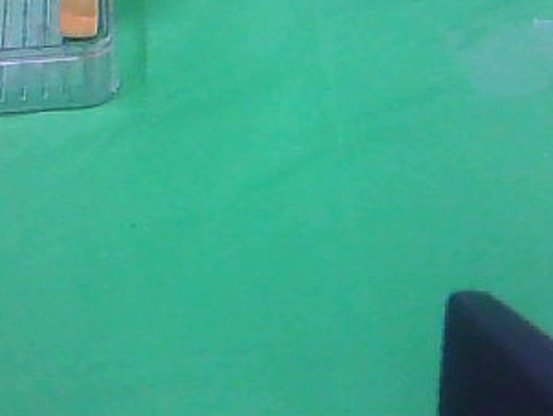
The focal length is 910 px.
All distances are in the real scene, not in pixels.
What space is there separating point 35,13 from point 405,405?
0.279 meters

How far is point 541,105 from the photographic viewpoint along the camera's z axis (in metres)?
0.463

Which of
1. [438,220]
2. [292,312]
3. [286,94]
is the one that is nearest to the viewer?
[292,312]

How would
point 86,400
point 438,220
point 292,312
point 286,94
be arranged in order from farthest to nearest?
point 286,94, point 438,220, point 292,312, point 86,400

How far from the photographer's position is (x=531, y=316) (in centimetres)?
39.9

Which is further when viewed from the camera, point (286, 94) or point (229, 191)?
point (286, 94)

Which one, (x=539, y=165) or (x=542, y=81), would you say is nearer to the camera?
(x=539, y=165)

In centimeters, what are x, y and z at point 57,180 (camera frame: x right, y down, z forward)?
(-10.3, -1.3, 42.5)

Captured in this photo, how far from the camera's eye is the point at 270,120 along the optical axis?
0.451 meters

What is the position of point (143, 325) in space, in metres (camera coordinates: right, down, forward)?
(-0.056, 0.049, 0.387)

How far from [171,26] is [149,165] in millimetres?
93

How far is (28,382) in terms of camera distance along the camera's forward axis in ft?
1.215

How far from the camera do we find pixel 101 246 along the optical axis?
40.7 centimetres

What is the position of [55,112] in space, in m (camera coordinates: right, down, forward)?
(-0.110, -0.047, 0.448)

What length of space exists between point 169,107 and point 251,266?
0.325 feet

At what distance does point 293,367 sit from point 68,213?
0.406 feet

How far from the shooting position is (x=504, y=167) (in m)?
0.441

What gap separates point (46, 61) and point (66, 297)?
0.378ft

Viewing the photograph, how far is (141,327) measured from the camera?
386mm

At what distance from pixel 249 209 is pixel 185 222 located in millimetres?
30

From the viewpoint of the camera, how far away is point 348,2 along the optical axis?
1.639ft

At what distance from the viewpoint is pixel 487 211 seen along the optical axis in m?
0.427
